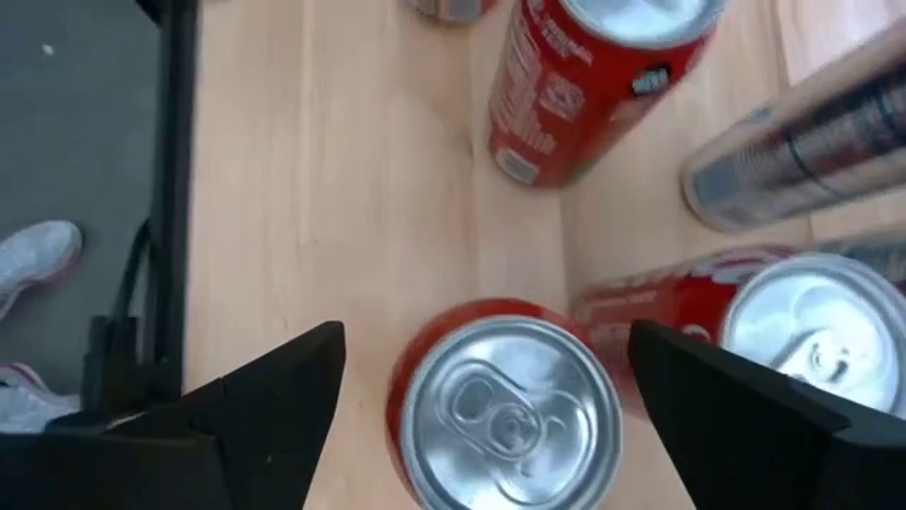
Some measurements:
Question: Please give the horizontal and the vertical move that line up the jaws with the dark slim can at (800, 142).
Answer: Right by 4.8 in, then up by 1.4 in

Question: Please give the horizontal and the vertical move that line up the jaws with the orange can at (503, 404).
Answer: Right by 0.1 in, then down by 0.6 in

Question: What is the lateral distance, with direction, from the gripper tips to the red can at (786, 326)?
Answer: Right by 3.0 in

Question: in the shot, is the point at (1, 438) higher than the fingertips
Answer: No

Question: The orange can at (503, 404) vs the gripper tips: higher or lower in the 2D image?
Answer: Lower

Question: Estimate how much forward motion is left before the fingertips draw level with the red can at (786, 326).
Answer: 0.3 in

